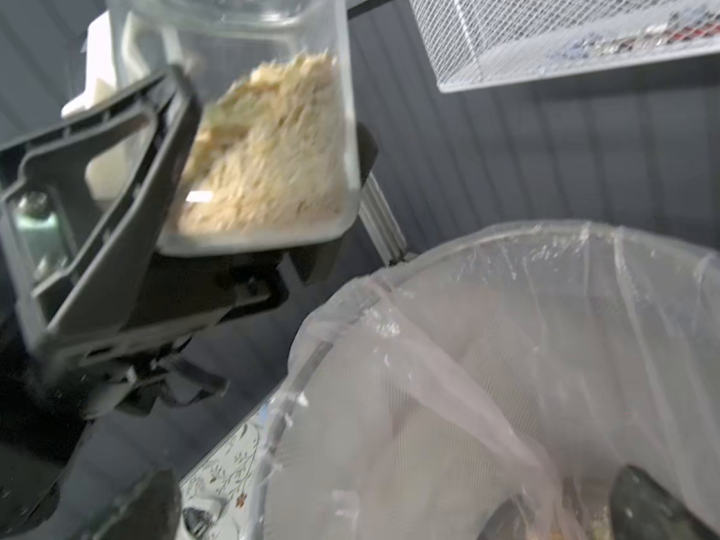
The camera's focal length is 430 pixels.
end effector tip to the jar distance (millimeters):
106
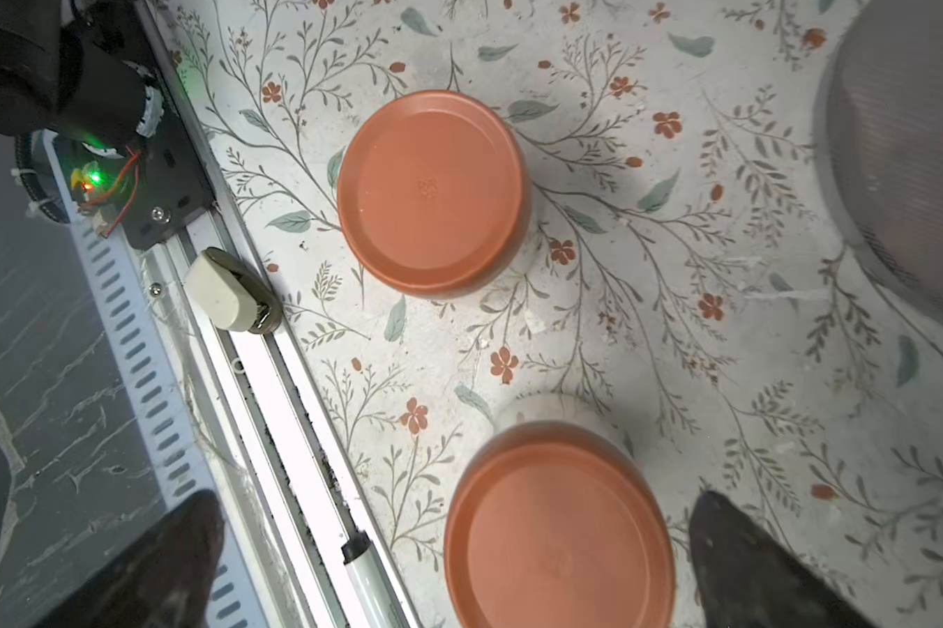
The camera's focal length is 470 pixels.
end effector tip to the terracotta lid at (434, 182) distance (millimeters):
127
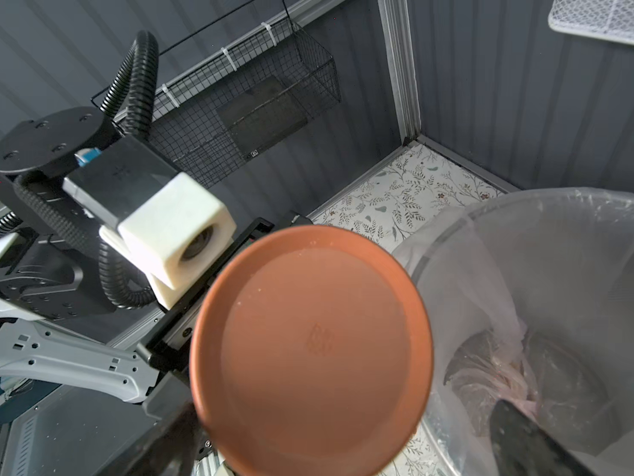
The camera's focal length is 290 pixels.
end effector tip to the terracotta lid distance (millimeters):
25
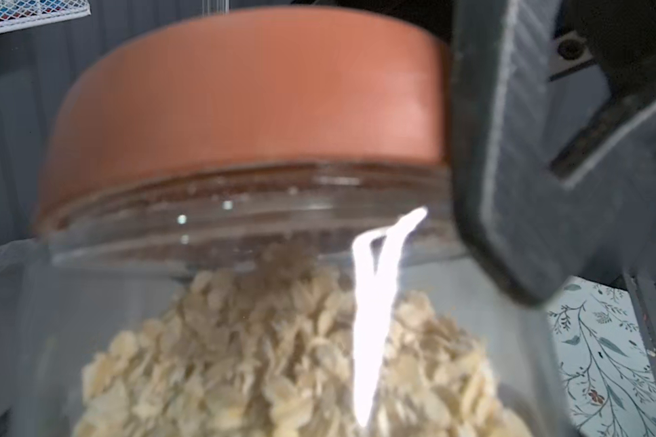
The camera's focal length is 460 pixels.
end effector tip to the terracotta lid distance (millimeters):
72
